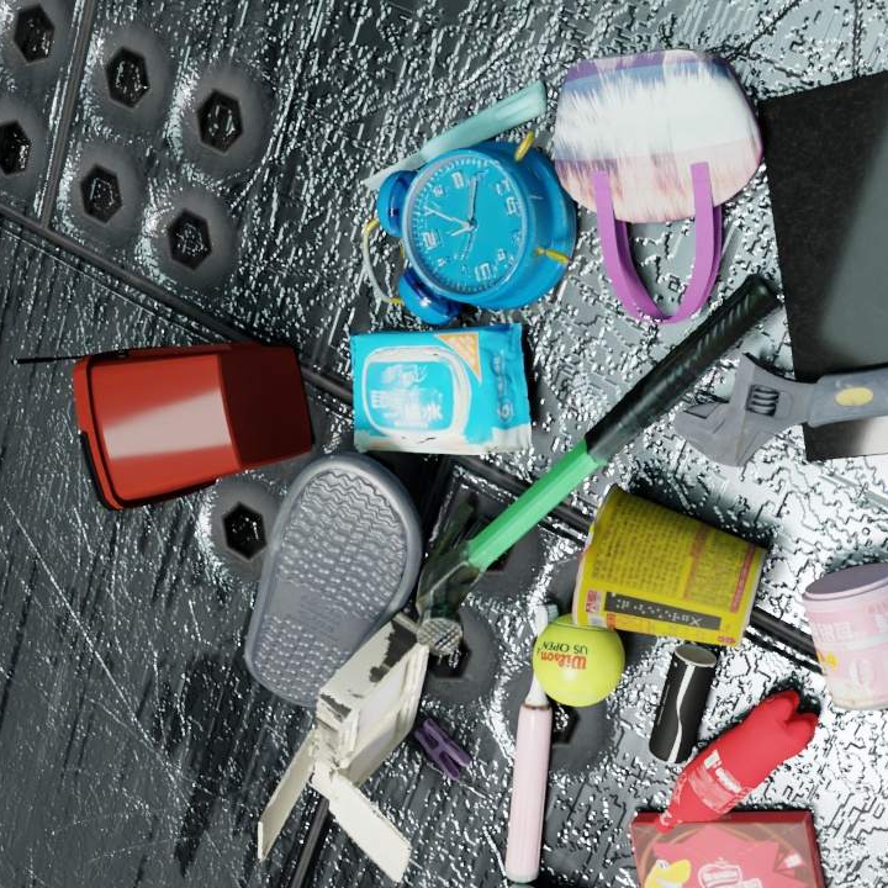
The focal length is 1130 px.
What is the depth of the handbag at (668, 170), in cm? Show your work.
Endpoints: (658, 51), (658, 323)
Real size: about 17.6 cm
Size in the image = 323 - 51 = 272 px
Distance = focal length * real size / size in the image = 1130 * 17.6 / 272 = 73.1 cm
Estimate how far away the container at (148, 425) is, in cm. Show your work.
Endpoints: (18, 359), (312, 446)
Real size: about 23.6 cm
Size in the image = sqrt((312 - 18)^2 + (446 - 359)^2) = 307 px
Distance = focal length * real size / size in the image = 1130 * 23.6 / 307 = 86.9 cm
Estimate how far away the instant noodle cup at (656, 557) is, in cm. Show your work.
Endpoints: (581, 554), (754, 600)
Real size: about 11.9 cm
Size in the image = sqrt((754 - 581)^2 + (600 - 554)^2) = 179 px
Distance = focal length * real size / size in the image = 1130 * 11.9 / 179 = 75.1 cm
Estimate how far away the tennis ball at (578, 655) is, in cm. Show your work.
Endpoints: (532, 660), (625, 660)
Real size: about 6.7 cm
Size in the image = 625 - 532 = 93 px
Distance = focal length * real size / size in the image = 1130 * 6.7 / 93 = 81.4 cm
